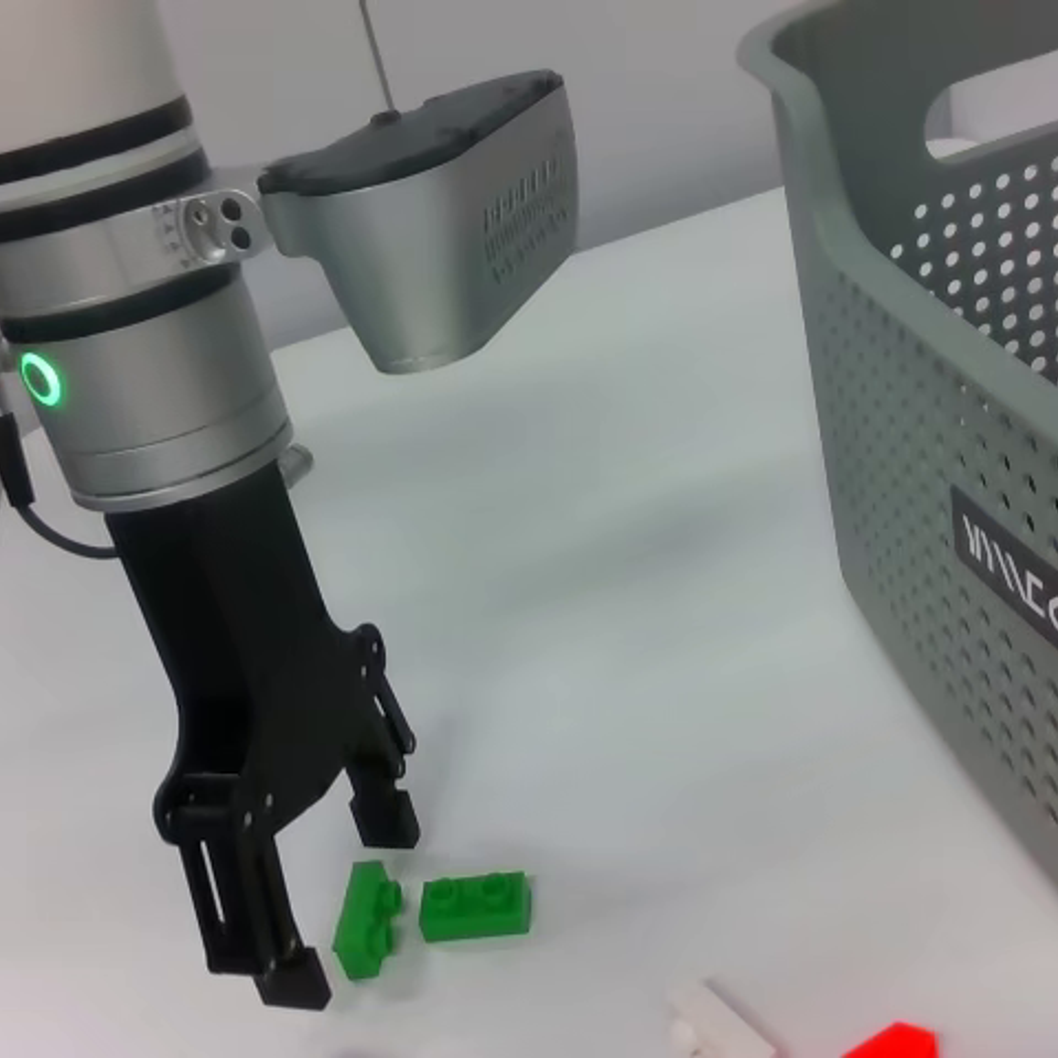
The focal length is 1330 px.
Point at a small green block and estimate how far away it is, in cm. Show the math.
Pixel: (366, 915)
Endpoints: (357, 978), (379, 862)
Size in the image = √((379 - 357)² + (978 - 862)²) = 118 px
Physical size ≈ 3.4 cm
Distance = focal length × physical size / size in the image = 1330 × 3.4 / 118 = 38.3 cm
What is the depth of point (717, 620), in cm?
48.1
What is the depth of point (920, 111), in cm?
42.7
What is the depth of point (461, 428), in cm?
64.4
